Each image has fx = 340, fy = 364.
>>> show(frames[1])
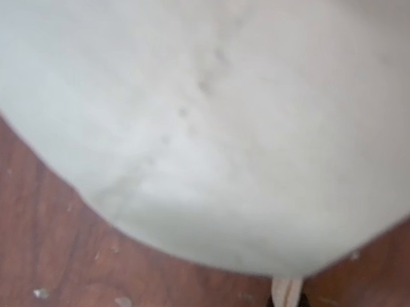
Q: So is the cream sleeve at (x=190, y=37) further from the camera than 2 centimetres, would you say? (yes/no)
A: Yes
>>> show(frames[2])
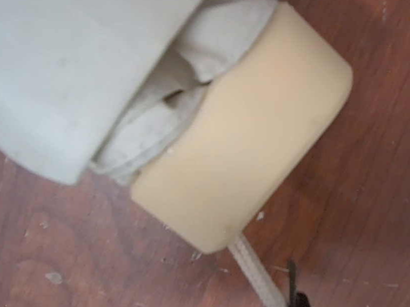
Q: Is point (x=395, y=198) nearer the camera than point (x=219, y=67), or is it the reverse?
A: Point (x=219, y=67)
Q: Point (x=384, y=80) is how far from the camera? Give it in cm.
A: 9.0 centimetres
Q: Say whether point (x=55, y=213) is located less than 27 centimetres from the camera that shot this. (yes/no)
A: Yes
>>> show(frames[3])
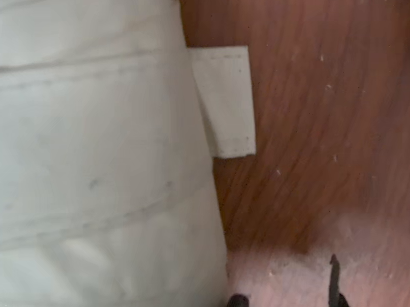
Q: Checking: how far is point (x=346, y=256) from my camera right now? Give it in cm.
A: 11.2 centimetres
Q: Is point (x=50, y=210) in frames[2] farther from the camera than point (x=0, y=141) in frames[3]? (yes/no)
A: Yes
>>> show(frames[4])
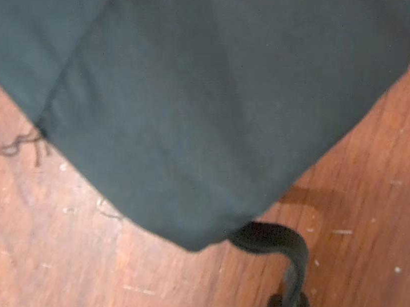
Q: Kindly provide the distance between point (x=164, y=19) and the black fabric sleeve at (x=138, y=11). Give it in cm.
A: 0.6 centimetres
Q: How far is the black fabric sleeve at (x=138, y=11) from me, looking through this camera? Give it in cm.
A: 7.9 centimetres
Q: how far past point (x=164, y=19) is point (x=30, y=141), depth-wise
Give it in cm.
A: 2.9 centimetres
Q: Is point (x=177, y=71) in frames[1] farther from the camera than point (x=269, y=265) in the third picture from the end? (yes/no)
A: No
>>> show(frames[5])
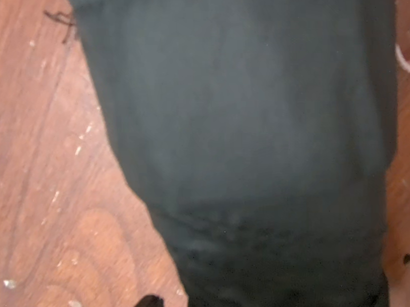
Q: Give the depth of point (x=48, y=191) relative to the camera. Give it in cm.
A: 12.9 centimetres
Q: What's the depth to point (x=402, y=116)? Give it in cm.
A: 7.9 centimetres
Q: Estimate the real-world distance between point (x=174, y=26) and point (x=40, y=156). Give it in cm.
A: 8.3 centimetres
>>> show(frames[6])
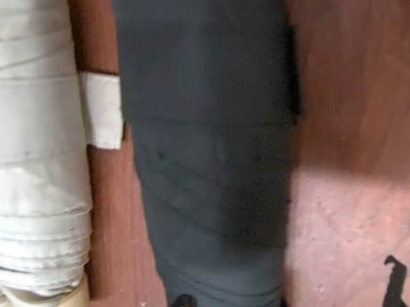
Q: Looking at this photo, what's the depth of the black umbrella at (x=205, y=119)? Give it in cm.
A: 11.2 centimetres
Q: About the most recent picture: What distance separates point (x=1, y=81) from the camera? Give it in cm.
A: 14.5 centimetres
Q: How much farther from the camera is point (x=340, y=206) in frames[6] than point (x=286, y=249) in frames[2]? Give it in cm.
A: 2.9 centimetres
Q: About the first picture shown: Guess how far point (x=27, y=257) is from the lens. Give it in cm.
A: 11.8 centimetres
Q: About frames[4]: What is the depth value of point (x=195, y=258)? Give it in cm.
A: 10.1 centimetres
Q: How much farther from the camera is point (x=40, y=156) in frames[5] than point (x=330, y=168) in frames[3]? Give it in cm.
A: 2.1 centimetres
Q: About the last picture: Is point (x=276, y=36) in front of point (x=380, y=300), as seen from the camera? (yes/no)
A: Yes
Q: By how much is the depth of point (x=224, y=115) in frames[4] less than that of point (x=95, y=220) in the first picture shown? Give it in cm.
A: 2.5 centimetres
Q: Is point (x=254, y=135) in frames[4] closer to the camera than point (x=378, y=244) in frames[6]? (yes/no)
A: Yes
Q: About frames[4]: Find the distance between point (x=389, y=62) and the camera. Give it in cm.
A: 7.2 centimetres
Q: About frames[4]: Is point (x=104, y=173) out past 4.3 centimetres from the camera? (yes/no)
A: Yes
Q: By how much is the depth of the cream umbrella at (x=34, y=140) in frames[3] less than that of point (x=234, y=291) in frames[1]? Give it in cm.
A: 2.7 centimetres
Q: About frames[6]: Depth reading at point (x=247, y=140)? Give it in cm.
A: 11.2 centimetres
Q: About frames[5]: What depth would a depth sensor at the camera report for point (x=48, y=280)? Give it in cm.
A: 14.2 centimetres
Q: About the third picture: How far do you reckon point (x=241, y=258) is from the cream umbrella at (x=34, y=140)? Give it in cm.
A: 7.3 centimetres
